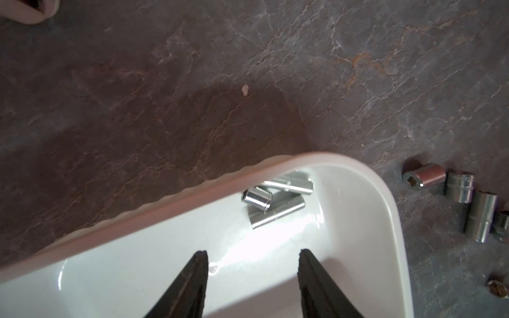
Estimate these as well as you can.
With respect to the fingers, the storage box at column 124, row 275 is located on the left.
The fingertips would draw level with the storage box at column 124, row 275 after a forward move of 2.5cm.
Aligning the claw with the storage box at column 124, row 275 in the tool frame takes 10.2cm to the left and 5.4cm down.
